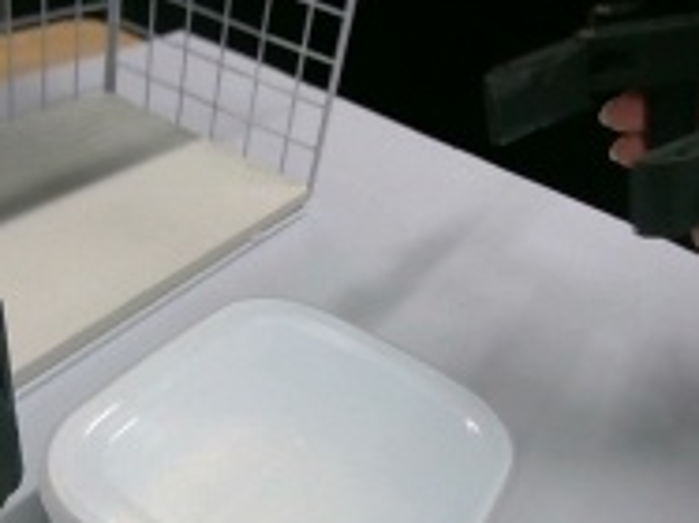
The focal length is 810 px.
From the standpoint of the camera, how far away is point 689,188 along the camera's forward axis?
0.209 metres

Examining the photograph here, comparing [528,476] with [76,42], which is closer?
[528,476]

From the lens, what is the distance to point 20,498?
0.883 ft

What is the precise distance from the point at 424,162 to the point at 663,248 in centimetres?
17.1

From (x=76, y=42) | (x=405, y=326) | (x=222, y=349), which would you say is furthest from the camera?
(x=76, y=42)

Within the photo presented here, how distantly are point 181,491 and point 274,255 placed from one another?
229mm

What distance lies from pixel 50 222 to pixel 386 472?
0.228 metres

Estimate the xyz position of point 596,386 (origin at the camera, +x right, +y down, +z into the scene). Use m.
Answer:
(0.121, 0.062, 0.396)

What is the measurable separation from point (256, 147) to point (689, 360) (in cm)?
28.5

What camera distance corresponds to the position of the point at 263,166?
1.558 ft

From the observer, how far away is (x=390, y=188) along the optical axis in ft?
1.720

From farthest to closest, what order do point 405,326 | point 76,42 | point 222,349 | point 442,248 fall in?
point 76,42
point 442,248
point 405,326
point 222,349

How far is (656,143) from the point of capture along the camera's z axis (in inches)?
11.48

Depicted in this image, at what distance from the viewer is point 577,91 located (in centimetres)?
28.4

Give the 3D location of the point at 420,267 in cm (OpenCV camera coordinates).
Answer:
(3.9, 0.4, 45.2)

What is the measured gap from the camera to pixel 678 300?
489mm

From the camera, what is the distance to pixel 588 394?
39.1 centimetres

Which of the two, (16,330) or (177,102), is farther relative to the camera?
(177,102)

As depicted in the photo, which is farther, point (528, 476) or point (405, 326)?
point (405, 326)

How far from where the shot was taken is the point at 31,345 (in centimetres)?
31.1

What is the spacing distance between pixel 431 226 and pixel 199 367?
270mm

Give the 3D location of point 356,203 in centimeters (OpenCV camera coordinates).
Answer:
(0.4, -3.5, 49.8)

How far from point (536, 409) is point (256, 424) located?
0.181 metres
